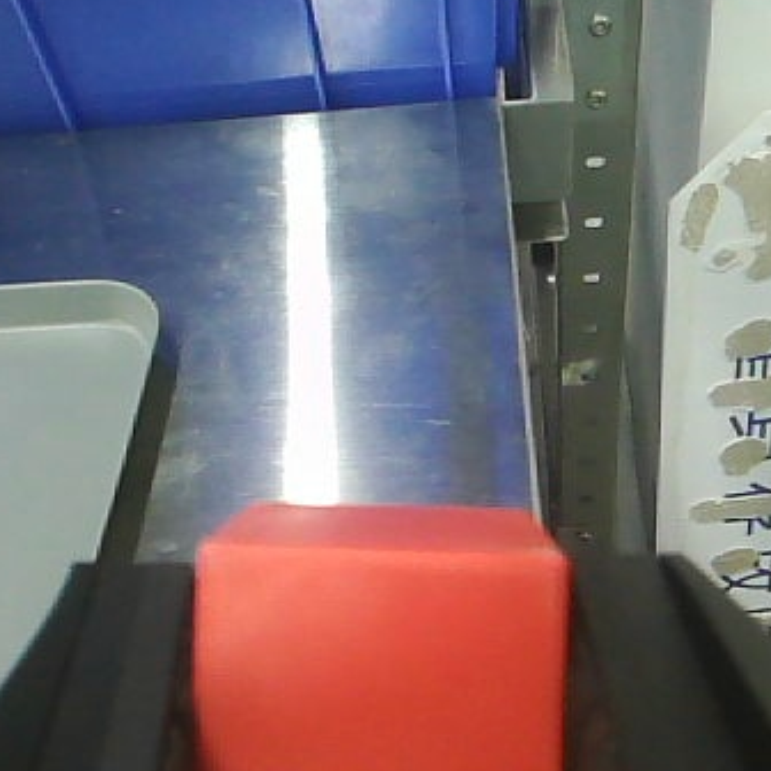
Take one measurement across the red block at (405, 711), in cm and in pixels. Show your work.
Actual size ≈ 3.1 cm
Edges: (195, 709), (560, 714)
Apparent size = √((560 - 195)² + (714 - 709)²) = 365 px
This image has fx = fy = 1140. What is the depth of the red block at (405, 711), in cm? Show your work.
Distance = focal length · actual size / apparent size = 1140 · 3.1 / 365 = 9.7 cm
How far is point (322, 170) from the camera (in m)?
0.521
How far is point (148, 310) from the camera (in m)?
0.433
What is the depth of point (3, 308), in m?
0.450
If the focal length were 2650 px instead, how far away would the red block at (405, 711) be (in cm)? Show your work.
Distance = focal length · actual size / apparent size = 2650 · 3.1 / 365 = 22.5 cm
